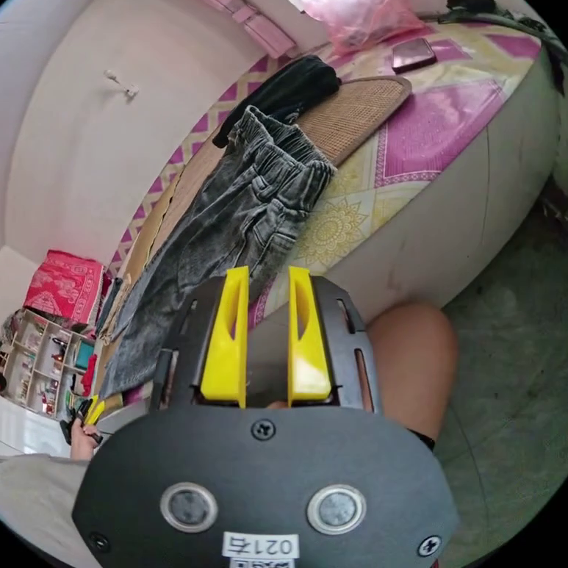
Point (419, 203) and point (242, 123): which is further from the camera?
point (242, 123)
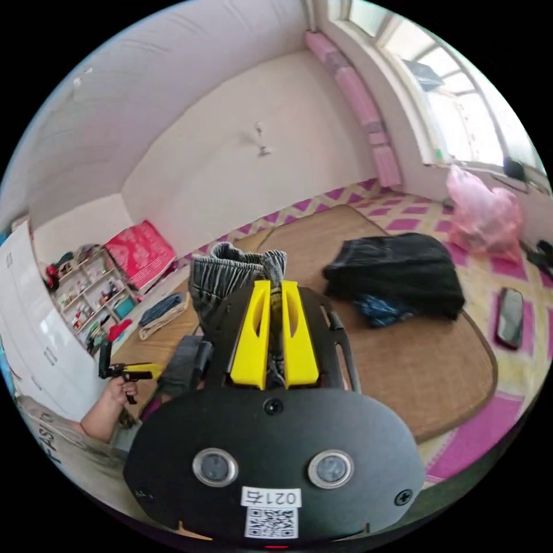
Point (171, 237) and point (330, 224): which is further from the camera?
point (171, 237)
